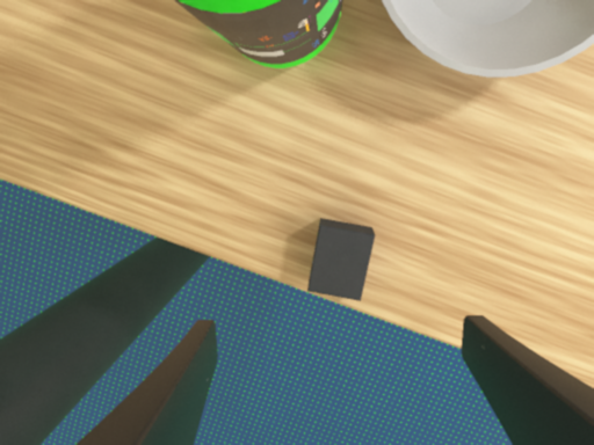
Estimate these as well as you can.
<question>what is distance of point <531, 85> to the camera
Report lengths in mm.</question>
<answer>That's 203 mm.</answer>
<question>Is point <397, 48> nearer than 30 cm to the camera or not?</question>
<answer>Yes</answer>
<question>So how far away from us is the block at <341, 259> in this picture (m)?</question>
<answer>Estimated at 0.213 m.</answer>
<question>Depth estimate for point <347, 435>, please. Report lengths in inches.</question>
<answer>Point <347, 435> sits about 42.1 in away.</answer>
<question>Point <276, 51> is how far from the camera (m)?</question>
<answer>It's 0.163 m away.</answer>
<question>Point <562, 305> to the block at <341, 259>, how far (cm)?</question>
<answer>approx 12.8 cm</answer>
